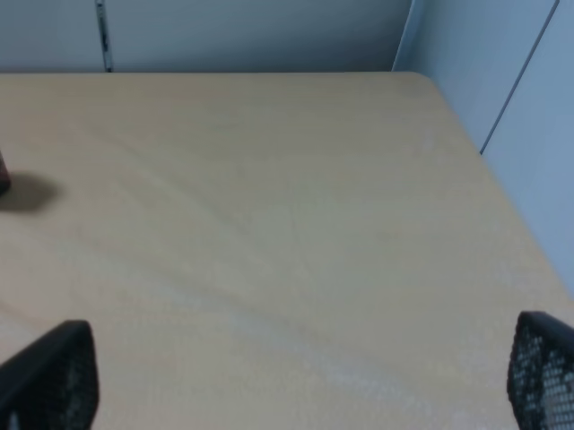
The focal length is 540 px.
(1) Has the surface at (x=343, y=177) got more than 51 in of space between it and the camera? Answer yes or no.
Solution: no
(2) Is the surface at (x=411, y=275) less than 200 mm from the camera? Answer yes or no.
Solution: no
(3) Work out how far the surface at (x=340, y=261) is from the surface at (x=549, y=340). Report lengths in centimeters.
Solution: I'd say 39.1 cm.
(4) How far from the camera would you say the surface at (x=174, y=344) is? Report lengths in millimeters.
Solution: About 414 mm from the camera.
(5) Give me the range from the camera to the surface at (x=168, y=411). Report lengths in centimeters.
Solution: About 37.9 cm from the camera.
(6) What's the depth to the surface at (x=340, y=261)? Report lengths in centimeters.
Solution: Its depth is about 48.6 cm.
